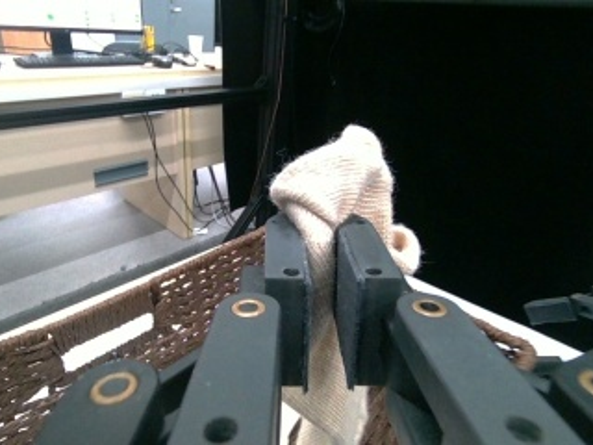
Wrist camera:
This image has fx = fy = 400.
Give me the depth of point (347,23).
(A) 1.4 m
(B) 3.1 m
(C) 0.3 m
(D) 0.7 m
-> A
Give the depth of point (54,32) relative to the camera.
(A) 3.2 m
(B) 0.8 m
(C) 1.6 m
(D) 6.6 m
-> C
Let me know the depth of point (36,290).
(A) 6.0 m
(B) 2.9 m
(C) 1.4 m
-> C
